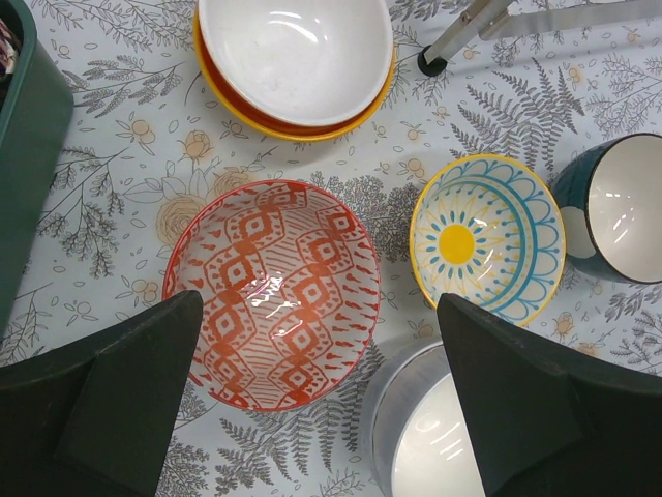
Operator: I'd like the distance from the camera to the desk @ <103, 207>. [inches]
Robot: 10.5
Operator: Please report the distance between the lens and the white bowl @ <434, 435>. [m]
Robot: 0.267
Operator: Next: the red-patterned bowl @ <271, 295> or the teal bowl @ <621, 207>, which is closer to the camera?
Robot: red-patterned bowl
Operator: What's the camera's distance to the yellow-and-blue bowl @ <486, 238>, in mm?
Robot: 320
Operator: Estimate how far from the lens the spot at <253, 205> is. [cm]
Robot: 21.8
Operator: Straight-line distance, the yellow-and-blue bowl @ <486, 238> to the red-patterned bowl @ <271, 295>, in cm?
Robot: 17.9
